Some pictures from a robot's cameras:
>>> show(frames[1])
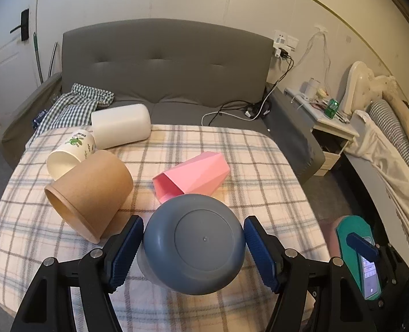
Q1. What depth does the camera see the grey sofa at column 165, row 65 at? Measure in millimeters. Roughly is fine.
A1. 741 mm

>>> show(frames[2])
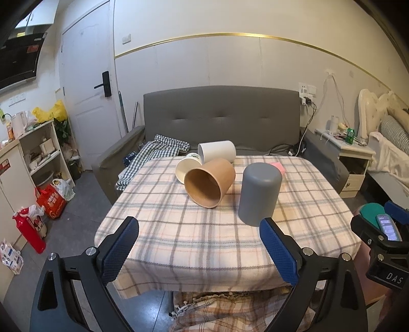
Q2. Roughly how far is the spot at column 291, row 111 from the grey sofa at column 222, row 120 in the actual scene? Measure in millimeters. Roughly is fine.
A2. 500 mm

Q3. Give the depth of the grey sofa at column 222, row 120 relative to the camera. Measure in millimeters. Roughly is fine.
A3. 997 mm

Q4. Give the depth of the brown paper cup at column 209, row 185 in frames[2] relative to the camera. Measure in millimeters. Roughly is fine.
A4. 361 mm

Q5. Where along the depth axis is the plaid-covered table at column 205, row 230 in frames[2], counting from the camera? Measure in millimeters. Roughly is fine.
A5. 270 mm

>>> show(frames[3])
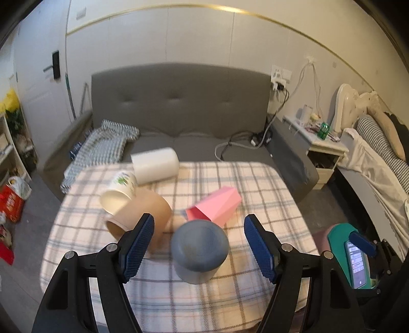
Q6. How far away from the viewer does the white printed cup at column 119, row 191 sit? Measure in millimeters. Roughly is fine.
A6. 252 mm

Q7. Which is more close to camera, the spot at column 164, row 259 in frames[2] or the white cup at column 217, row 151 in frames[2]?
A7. the spot at column 164, row 259 in frames[2]

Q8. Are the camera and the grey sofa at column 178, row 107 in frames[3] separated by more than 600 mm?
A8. yes

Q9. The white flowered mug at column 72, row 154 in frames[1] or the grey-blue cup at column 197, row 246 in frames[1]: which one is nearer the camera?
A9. the grey-blue cup

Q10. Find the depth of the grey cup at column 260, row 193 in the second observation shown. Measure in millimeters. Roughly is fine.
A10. 230 mm

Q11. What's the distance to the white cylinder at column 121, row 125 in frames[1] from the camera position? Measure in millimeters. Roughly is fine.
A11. 263 mm

